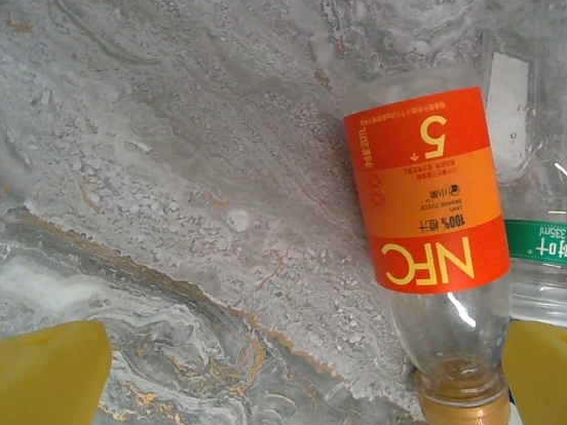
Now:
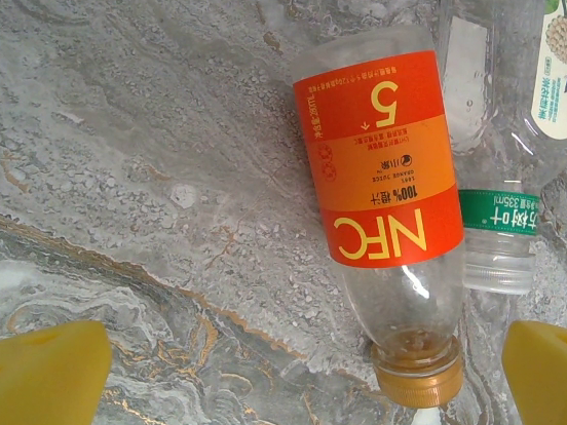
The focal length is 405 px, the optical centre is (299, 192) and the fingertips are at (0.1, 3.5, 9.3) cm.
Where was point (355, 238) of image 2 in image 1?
[403, 264]
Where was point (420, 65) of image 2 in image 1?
[468, 100]
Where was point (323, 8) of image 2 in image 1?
[369, 46]
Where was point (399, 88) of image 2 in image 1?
[447, 122]
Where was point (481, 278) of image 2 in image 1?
[527, 309]
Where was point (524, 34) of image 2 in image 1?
out of view
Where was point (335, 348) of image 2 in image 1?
[379, 375]
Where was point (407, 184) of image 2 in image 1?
[455, 213]
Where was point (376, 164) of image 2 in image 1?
[425, 193]
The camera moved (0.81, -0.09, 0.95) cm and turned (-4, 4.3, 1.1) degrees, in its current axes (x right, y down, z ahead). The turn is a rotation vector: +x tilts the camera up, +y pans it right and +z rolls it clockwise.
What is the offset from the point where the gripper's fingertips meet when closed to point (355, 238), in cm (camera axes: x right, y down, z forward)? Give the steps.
Match in image 1: (403, 264)
Lens distortion: small
Without the rotation = (403, 264) rotated by (4, -4.3, -1.1) degrees = (371, 233)
Shift in x = 371 - 355 = 16 px
Pixels from centre = 371 - 299 = 72 px
Depth = (focal length × move right - pixels from centre × move ahead) / shift = (405 × 0.81 - 72 × 0.95) / 16 = (328.05 - 68.4) / 16 = 259.65 / 16 = 16.2 cm
Right of the camera = (x - centre x) × depth / focal length = (355 - 299) × 16.2 / 405 = 2.2 cm
Down from the camera = (y - centre y) × depth / focal length = (238 - 192) × 16.2 / 405 = 1.8 cm
From the fingertips = (right, down, depth) - fingertips = (2.2, 1.8, 16.2) - (0.1, 3.5, 9.3) = (2.1, -1.7, 6.9) cm
Between the fingers? no
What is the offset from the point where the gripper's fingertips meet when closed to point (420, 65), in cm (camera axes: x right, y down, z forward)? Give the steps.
Match in image 1: (468, 100)
Lens distortion: small, but the shift is too small to rely on once the turn is undone
Depth ≈ 14.3 cm
Right of the camera = (x - centre x) × depth / focal length = (420 - 299) × 14.3 / 405 = 4.3 cm
Down from the camera = (y - centre y) × depth / focal length = (65 - 192) × 14.3 / 405 = -4.5 cm
From the fingertips = (right, down, depth) - fingertips = (4.3, -4.5, 14.3) - (0.1, 3.5, 9.3) = (4.2, -8.0, 5.0) cm
Between the fingers? no
